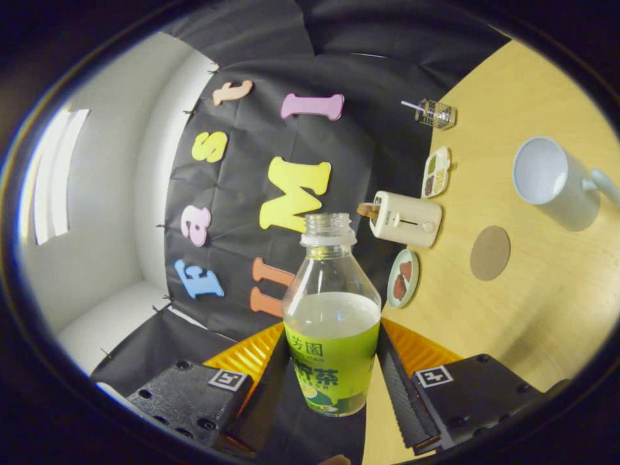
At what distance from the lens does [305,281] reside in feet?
0.369

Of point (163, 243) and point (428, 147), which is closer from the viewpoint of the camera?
point (428, 147)

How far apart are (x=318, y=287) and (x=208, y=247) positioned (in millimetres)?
994

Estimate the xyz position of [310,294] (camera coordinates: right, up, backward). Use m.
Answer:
(0.000, -0.038, -0.108)

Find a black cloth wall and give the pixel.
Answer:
[328, 59]

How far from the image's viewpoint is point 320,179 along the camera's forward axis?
0.788 meters

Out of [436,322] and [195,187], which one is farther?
[195,187]

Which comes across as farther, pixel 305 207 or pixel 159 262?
pixel 159 262

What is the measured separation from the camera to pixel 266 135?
0.780 m

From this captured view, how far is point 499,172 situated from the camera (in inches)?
9.57

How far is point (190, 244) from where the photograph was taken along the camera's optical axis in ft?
3.232

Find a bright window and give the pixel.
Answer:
[53,174]

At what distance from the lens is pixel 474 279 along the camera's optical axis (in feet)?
0.863

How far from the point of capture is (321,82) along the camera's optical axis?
70.9 cm

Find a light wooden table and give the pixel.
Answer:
(560,310)

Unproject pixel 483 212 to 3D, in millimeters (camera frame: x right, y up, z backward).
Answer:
(324, 47, -289)

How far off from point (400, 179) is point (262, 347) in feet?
2.582

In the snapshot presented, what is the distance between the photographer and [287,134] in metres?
0.770

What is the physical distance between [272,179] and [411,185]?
55.1 centimetres

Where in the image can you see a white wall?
[108,213]

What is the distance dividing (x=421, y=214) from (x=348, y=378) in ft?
1.455
